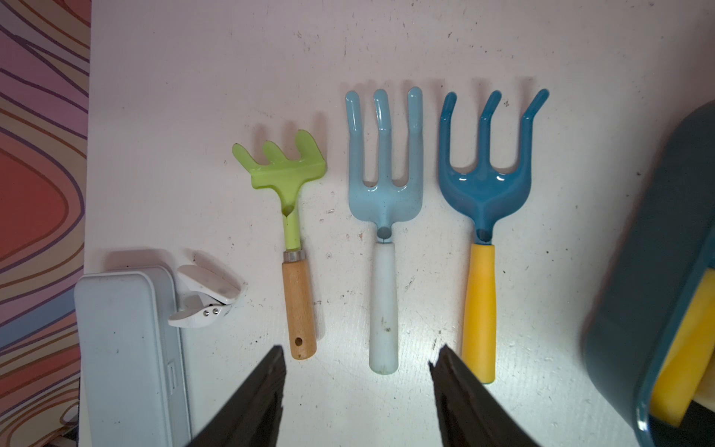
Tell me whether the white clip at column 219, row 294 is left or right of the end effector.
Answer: Left.
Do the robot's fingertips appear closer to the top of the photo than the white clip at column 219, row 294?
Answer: No.
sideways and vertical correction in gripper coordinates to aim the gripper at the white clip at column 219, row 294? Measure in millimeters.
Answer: Left by 125 millimeters, down by 70 millimeters.
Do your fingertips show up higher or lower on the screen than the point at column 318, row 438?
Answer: Higher.
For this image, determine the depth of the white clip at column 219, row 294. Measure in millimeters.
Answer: Approx. 226 millimeters.
